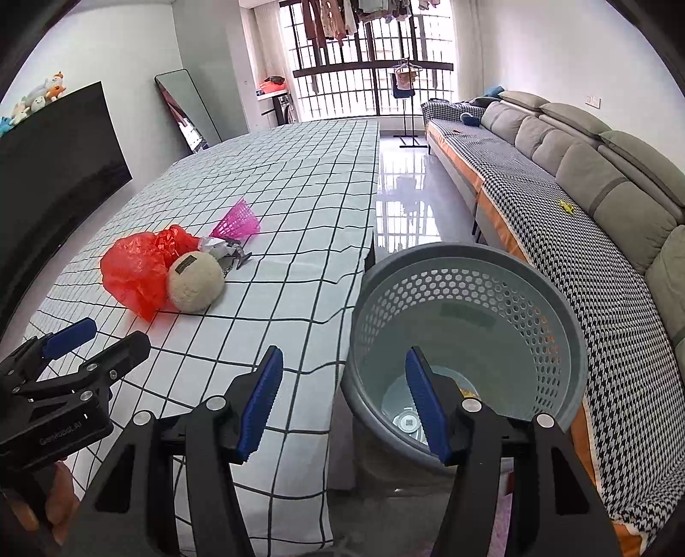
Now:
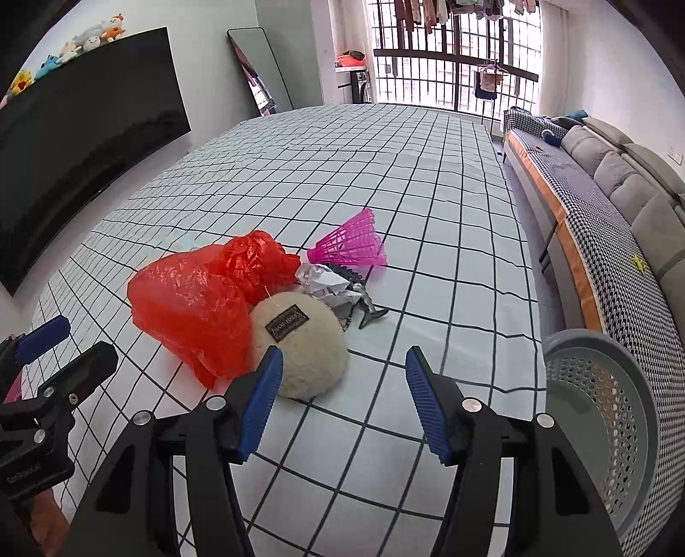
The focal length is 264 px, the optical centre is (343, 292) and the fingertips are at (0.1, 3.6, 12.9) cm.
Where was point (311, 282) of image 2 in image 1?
[205, 246]
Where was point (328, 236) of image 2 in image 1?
[220, 223]
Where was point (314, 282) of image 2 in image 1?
[206, 246]
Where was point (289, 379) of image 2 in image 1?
[185, 292]
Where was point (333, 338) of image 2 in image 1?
[210, 266]
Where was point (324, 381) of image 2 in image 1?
[206, 292]
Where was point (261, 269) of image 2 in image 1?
[175, 245]
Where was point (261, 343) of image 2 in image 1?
[172, 279]
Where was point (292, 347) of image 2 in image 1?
[186, 274]
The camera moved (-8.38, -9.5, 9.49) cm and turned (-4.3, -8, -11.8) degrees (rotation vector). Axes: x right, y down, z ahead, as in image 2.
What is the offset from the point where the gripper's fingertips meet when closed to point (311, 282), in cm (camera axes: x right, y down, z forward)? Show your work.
In image 1: (205, 246)
Lens distortion: too large to triangulate
Depth by eye ≈ 19.2 cm
Right of the camera = (x - centre x) * depth / focal length = (311 - 343) * 19.2 / 264 = -2.3 cm
Down from the camera = (y - centre y) * depth / focal length = (282 - 292) * 19.2 / 264 = -0.7 cm
From the fingertips = (right, down, depth) - fingertips = (-2.3, -0.7, 19.2) - (0.1, 3.6, 12.9) = (-2.4, -4.3, 6.3) cm
Between the fingers? no
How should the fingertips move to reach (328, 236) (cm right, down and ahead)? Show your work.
In image 1: (220, 223)
Lens distortion: too large to triangulate
Depth by eye ≈ 23.4 cm
Right of the camera ≈ -1.4 cm
Down from the camera ≈ -5.1 cm
From the fingertips = (right, down, depth) - fingertips = (-1.4, -5.1, 23.4) - (0.1, 3.6, 12.9) = (-1.5, -8.7, 10.5) cm
Between the fingers? no
